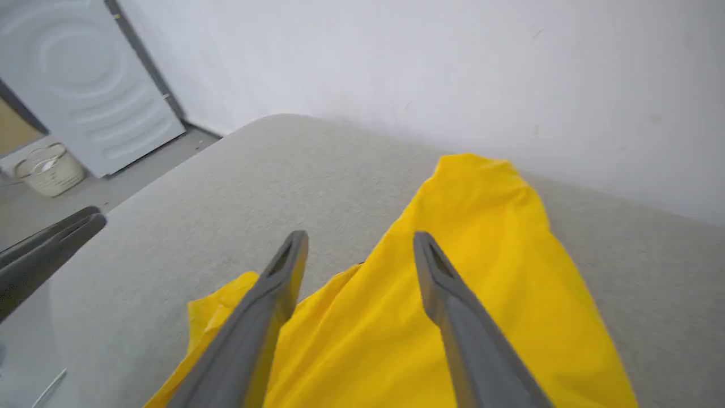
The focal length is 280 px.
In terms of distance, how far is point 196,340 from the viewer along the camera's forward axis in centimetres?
23.2

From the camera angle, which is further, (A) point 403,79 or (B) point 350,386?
(A) point 403,79

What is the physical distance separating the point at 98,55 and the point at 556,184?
166.4 cm

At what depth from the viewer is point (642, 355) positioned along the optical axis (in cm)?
17.3

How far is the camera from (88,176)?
1407 millimetres

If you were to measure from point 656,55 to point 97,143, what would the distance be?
177.5cm

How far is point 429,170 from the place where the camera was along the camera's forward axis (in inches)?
14.22

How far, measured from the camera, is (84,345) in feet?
0.920

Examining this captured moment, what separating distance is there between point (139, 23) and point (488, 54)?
1495mm

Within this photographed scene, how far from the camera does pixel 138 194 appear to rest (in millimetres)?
475

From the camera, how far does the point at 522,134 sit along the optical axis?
16.47 inches

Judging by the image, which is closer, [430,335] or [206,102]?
[430,335]

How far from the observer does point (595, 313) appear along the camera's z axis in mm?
179

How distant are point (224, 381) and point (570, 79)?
0.441 m

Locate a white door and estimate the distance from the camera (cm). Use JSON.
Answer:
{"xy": [80, 68], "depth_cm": 109.9}

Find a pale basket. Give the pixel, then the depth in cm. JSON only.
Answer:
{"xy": [48, 170], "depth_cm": 126.2}

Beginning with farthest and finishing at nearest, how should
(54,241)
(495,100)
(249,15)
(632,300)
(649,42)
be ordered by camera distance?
(249,15)
(495,100)
(649,42)
(632,300)
(54,241)

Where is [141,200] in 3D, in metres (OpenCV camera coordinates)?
(-0.350, -0.003, 0.445)

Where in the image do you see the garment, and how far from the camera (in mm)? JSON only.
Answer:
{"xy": [481, 266], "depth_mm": 222}

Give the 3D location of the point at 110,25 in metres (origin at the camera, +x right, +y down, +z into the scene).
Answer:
(-1.047, -0.750, 1.125)
